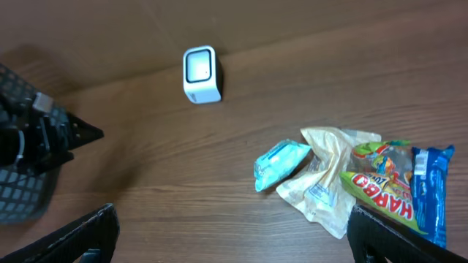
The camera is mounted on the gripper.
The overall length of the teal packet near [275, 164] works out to 11.2cm.
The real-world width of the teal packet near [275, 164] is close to 5.9cm.
